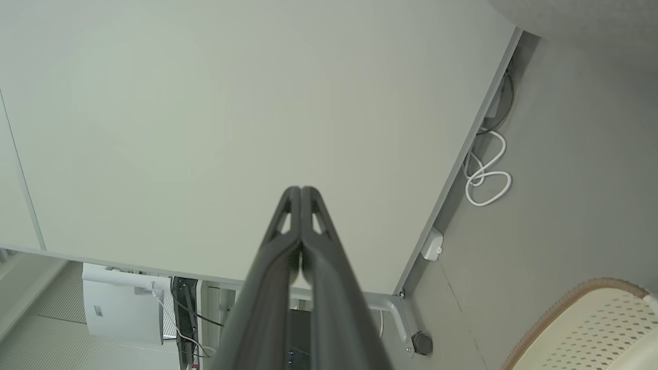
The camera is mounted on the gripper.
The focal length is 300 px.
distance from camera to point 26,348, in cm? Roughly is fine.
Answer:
I'd say 202 centimeters.
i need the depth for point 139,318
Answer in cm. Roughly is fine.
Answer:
About 131 centimeters.
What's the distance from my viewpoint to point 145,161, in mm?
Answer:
It's about 729 millimeters away.
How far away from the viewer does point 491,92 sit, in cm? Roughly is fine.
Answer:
72 centimeters, roughly.
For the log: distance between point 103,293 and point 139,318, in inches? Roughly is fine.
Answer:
Roughly 8 inches in a straight line.
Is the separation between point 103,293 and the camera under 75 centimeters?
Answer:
No.
